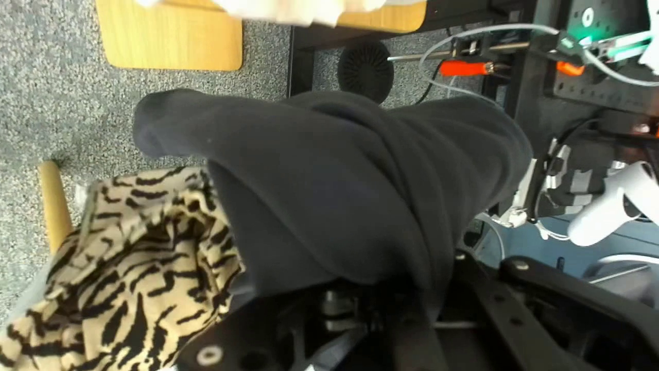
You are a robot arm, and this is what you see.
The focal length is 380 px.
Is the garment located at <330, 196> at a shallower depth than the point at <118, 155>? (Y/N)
Y.
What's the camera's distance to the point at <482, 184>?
13.3 cm.
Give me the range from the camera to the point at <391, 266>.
10.7 cm.
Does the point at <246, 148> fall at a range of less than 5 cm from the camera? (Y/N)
N.
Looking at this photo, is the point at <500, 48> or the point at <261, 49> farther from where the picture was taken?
The point at <261, 49>.
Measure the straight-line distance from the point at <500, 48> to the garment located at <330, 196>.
38.9 cm.
